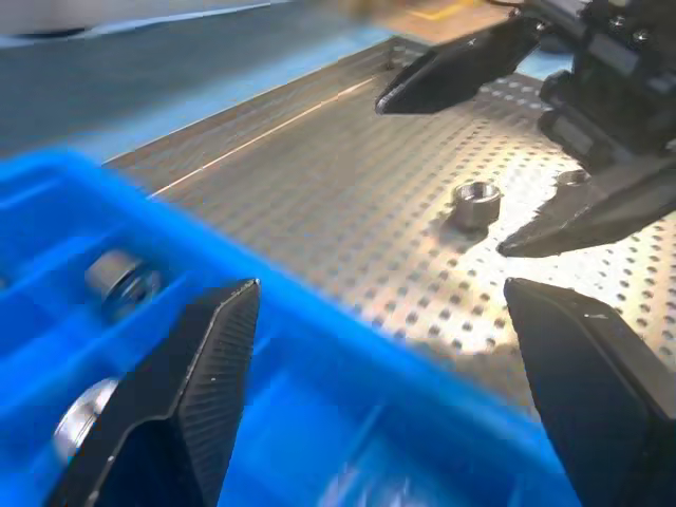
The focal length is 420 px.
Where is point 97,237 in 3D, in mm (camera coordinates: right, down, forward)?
(-132, -10, 227)

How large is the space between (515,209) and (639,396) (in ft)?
0.94

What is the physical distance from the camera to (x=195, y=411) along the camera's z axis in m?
0.07

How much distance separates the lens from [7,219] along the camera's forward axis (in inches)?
8.60

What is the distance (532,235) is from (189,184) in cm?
25.7

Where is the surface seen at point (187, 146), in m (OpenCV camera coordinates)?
(-0.117, -0.086, 0.322)

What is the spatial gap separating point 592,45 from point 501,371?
15.2 centimetres

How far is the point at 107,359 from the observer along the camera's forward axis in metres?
0.18

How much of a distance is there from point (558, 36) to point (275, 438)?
0.21 m

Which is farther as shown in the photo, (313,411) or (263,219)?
(263,219)

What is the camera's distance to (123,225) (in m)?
0.21

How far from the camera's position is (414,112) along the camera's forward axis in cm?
17.9

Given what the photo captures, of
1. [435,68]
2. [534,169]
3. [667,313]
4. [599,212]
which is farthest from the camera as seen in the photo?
[534,169]

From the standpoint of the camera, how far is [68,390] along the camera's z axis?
0.553 ft

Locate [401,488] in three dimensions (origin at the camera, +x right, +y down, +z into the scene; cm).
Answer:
(2.6, 9.4, 16.5)

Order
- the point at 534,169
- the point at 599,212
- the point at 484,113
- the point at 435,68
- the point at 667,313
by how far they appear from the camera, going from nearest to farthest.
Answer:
1. the point at 599,212
2. the point at 435,68
3. the point at 667,313
4. the point at 534,169
5. the point at 484,113

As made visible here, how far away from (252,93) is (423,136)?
185 mm

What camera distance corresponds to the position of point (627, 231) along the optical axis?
0.14 metres

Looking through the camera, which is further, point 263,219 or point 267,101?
point 267,101

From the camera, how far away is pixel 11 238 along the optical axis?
0.716 ft

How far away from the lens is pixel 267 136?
0.38 meters

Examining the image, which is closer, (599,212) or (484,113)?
(599,212)

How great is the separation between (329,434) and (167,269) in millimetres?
113
